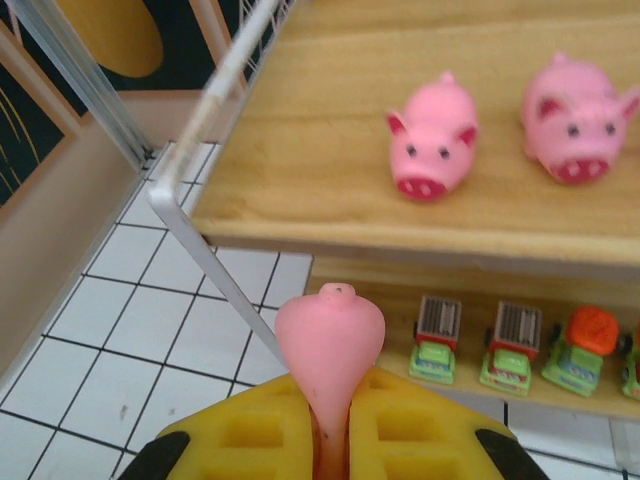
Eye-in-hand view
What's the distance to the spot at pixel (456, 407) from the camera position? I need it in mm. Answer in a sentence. The camera depth at the spot at pixel (456, 407) is 69 mm.
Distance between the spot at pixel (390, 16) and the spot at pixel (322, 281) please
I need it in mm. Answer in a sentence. Going straight from the spot at pixel (390, 16) to the spot at pixel (322, 281) covers 202 mm.
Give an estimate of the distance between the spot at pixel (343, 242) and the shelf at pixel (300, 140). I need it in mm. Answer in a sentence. Measured point to point, the spot at pixel (343, 242) and the shelf at pixel (300, 140) are 63 mm apart.
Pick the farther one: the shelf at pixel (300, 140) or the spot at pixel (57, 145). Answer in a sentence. Between the shelf at pixel (300, 140) and the spot at pixel (57, 145), the object deeper in the scene is the spot at pixel (57, 145).
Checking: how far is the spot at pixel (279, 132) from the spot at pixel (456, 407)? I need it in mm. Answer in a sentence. The spot at pixel (279, 132) and the spot at pixel (456, 407) sit about 154 mm from each other.
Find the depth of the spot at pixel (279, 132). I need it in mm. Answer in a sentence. The camera's distance to the spot at pixel (279, 132) comes out to 191 mm.
